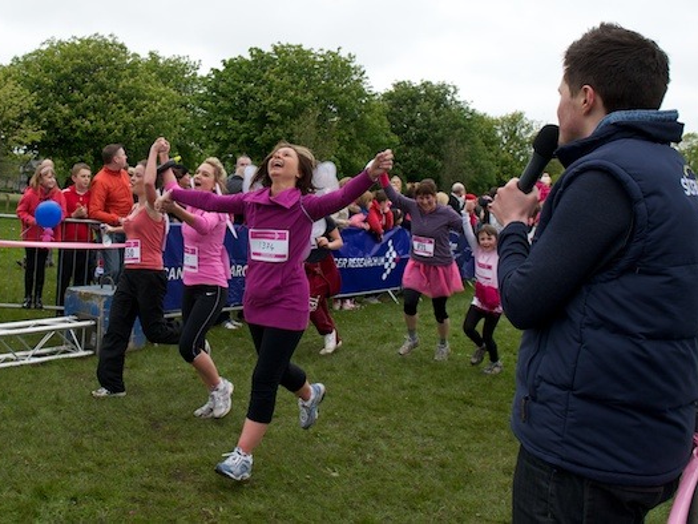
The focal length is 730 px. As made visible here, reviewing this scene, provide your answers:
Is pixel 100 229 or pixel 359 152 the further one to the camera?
pixel 359 152

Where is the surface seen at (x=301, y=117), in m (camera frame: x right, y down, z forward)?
(-3.35, -10.10, 51.33)

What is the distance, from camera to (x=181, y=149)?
60.3m

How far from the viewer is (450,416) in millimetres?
6332

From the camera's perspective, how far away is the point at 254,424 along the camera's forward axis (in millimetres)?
4504

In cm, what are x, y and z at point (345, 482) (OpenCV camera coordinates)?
(-3, 144, 479)

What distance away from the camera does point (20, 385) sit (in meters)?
6.50

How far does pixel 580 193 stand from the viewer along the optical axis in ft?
5.89

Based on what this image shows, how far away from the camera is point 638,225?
1.77 metres

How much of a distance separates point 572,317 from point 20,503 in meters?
3.55

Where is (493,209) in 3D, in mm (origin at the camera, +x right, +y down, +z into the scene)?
(446, -161, 2246)

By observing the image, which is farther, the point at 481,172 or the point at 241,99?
the point at 481,172

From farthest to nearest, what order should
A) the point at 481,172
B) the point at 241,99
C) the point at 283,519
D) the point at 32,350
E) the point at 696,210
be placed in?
1. the point at 481,172
2. the point at 241,99
3. the point at 32,350
4. the point at 283,519
5. the point at 696,210

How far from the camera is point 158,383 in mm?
6802

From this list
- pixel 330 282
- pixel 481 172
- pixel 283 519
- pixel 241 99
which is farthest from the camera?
pixel 481 172

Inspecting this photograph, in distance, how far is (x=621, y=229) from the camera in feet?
5.79

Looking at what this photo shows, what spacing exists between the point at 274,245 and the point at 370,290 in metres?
8.07

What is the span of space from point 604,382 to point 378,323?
890 centimetres

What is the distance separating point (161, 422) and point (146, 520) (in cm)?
174

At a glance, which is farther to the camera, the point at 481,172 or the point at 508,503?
the point at 481,172

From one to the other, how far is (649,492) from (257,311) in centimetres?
299

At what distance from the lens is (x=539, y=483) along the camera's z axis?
195 cm

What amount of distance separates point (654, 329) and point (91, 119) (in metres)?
49.1
